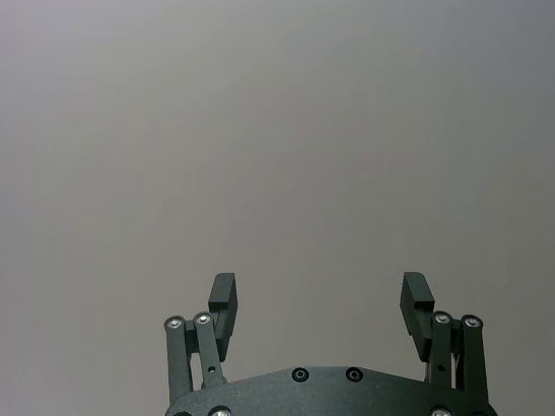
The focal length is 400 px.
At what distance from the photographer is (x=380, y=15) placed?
0.275 m

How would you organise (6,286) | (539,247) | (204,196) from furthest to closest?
(6,286) > (204,196) > (539,247)

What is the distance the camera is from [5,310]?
0.470 m

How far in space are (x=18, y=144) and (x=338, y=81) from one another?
0.358 m

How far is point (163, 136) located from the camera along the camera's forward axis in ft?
1.180

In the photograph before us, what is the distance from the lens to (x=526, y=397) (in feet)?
0.831

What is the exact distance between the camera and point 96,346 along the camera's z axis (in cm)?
41.6

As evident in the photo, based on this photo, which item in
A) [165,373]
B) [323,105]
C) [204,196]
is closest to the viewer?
[323,105]

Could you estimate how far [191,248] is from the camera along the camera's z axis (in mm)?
358

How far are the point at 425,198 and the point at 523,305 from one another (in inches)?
3.64

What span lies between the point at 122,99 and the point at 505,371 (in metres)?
0.382

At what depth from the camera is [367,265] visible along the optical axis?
292mm

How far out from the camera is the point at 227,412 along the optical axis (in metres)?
0.112

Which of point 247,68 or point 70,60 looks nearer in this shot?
point 247,68

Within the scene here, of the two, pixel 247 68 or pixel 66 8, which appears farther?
pixel 66 8

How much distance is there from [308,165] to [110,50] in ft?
0.744

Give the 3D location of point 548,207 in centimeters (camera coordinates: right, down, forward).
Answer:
(17.0, 0.0, 24.1)

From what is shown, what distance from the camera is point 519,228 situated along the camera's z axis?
0.814 ft

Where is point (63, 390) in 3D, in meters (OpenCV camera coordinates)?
(-0.231, 0.197, 0.441)

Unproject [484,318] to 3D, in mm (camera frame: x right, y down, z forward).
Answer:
(139, 74, 261)

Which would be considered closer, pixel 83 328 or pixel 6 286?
pixel 83 328

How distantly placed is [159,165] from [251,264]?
12.4 cm

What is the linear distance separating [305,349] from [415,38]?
0.807 feet
